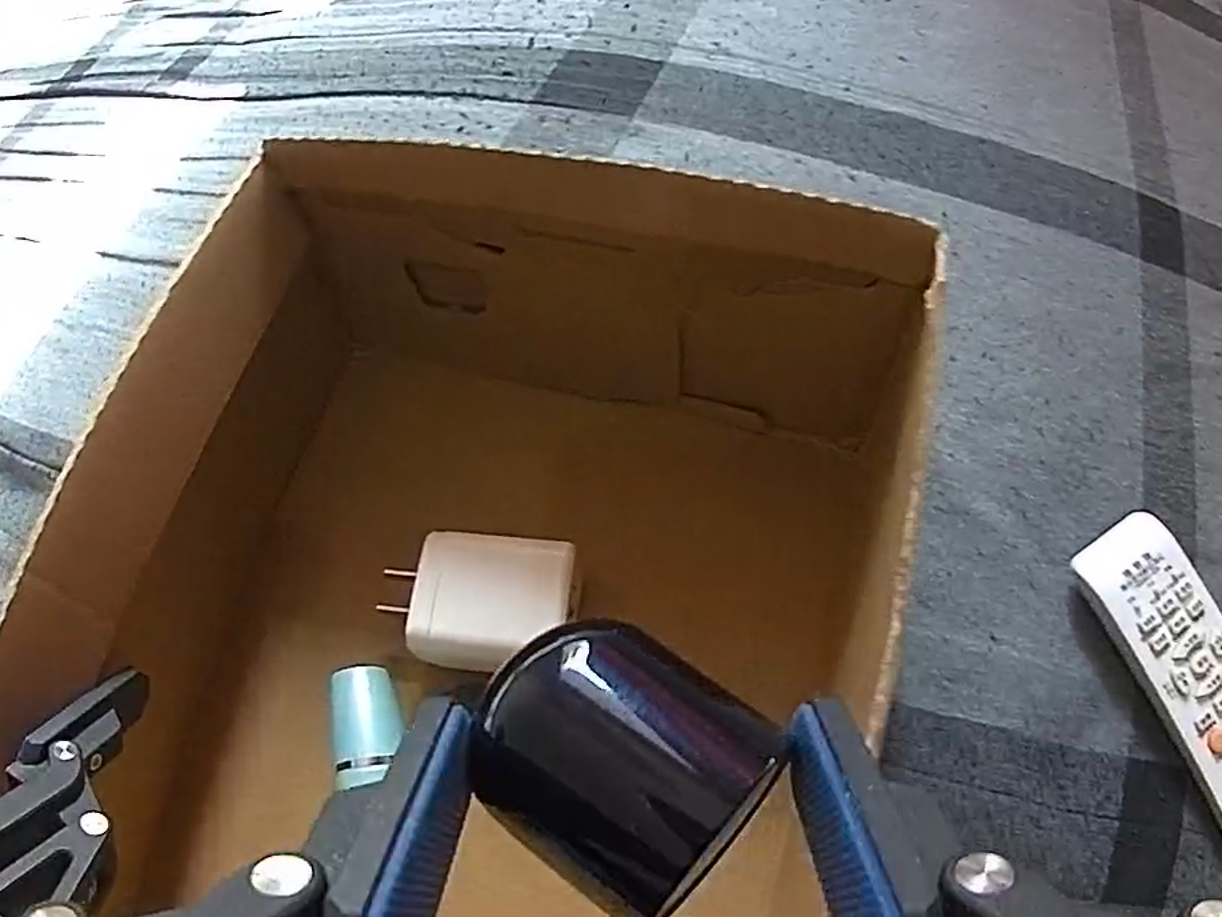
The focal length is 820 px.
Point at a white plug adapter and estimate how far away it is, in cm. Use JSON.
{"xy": [489, 595], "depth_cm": 25.2}
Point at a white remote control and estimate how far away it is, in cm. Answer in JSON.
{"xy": [1133, 571], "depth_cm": 26.2}
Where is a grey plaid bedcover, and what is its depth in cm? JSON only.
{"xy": [1216, 293], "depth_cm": 33.3}
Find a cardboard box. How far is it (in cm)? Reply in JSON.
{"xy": [674, 372], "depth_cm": 28.7}
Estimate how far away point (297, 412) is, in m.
0.294
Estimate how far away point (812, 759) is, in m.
0.106
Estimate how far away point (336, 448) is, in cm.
30.8
